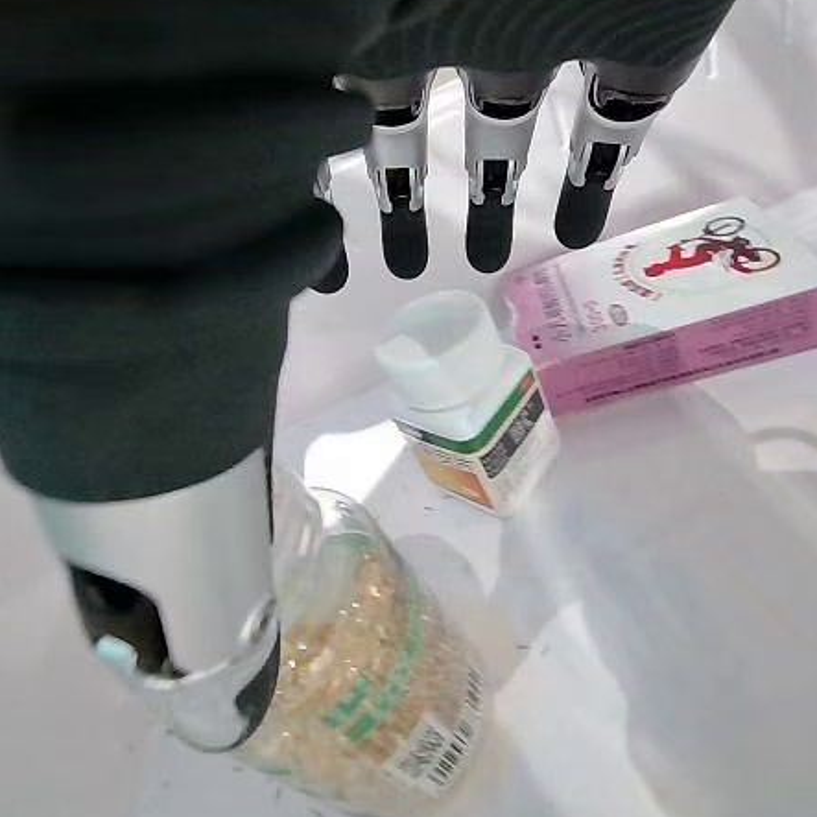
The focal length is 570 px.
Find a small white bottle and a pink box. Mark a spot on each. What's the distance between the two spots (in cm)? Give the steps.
Small white bottle: at (474, 417), depth ≈ 16.8 cm
Pink box: at (699, 294), depth ≈ 18.3 cm
Gap in the image plane ≈ 8.3 cm
Depth gap = 18.3 - 16.8 = 1.5 cm
Distance = √(gap in the image plane² + depth gap²) = √(8.3² + 1.5²) = 8.4 cm
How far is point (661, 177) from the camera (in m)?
0.215
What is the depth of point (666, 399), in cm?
19.4
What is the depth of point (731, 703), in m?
0.132
